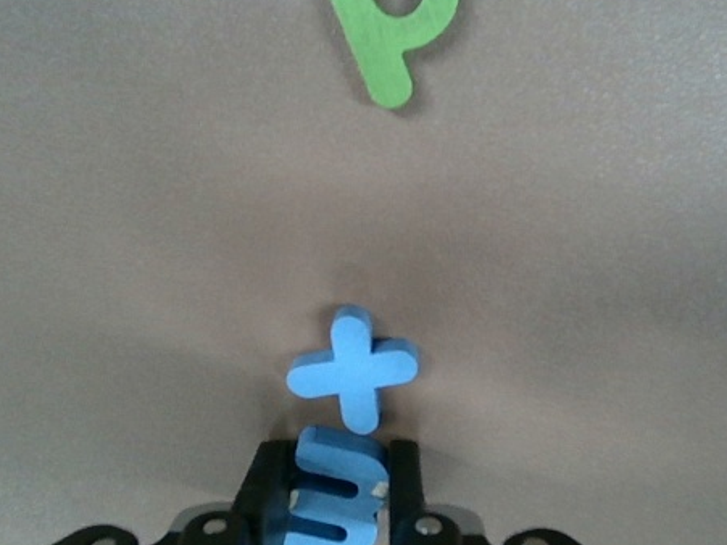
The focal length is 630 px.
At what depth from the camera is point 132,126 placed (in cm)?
13.5

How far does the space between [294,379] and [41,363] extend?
6.5cm

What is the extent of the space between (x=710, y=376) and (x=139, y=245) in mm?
136

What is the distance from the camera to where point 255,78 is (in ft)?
0.426

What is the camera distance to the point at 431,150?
13.2 centimetres

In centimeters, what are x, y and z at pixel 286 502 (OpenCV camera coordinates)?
(-1.9, 5.6, 15.4)

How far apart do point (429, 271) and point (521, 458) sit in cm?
5.4

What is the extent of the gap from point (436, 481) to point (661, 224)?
82 mm

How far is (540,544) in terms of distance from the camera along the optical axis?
109mm

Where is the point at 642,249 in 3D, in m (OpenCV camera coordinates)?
(0.061, -0.005, 0.136)

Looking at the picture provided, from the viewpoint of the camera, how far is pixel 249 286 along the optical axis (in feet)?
0.474

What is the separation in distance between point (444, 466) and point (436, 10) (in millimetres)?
106

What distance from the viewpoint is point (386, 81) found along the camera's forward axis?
4.76 inches

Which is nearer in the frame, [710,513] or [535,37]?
[535,37]

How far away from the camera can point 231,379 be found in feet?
0.501

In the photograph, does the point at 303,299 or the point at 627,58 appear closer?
the point at 627,58

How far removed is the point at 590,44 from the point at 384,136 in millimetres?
45

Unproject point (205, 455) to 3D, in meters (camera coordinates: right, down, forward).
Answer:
(-0.040, 0.047, 0.160)

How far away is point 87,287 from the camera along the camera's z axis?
14.7 centimetres

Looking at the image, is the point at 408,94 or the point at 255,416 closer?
the point at 408,94

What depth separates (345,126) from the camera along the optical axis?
0.132 metres
